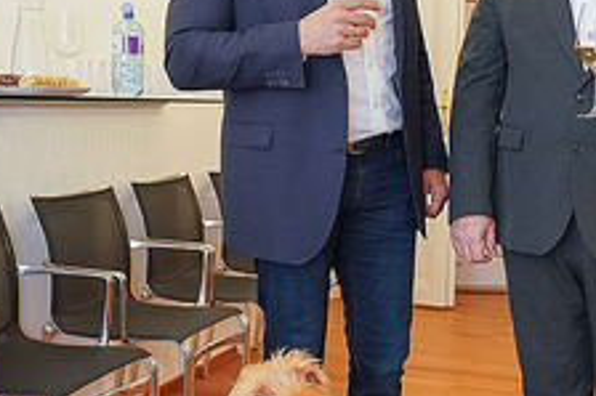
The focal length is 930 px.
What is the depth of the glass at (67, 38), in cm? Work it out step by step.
Endpoints: (69, 5), (69, 78)
Physical span ≈ 20.0 cm
Span in the image = 78 - 5 = 73 px
Distance from the camera = focal length × physical span / span in the image = 930 × 20.0 / 73 = 254.8 cm
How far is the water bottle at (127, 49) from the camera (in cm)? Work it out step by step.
Endpoints: (128, 2), (127, 97)
Physical span ≈ 28.0 cm
Span in the image = √((128 - 127)² + (97 - 2)²) = 95 px
Distance from the camera = focal length × physical span / span in the image = 930 × 28.0 / 95 = 274.1 cm
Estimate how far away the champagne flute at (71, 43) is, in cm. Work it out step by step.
Endpoints: (69, 6), (69, 78)
Physical span ≈ 19.7 cm
Span in the image = 78 - 6 = 72 px
Distance from the camera = focal length × physical span / span in the image = 930 × 19.7 / 72 = 254.5 cm
